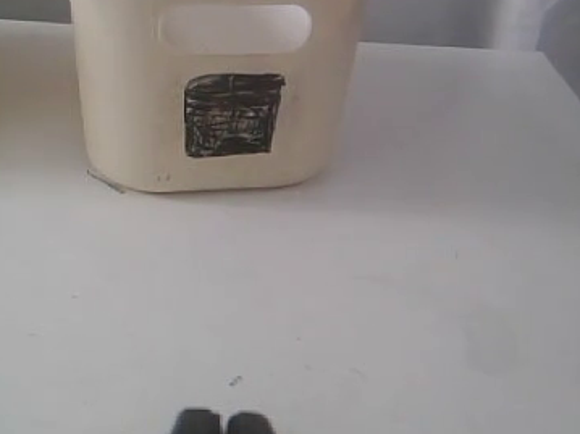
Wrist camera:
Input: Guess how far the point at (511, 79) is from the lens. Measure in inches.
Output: Around 27.0 in
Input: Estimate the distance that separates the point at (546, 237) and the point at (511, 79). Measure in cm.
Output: Around 23.6 cm
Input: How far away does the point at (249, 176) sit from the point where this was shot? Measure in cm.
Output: Around 49.7 cm
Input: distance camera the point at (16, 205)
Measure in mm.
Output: Around 478 mm
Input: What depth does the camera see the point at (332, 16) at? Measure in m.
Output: Around 0.444 m
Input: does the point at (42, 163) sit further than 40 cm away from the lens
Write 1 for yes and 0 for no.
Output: 1
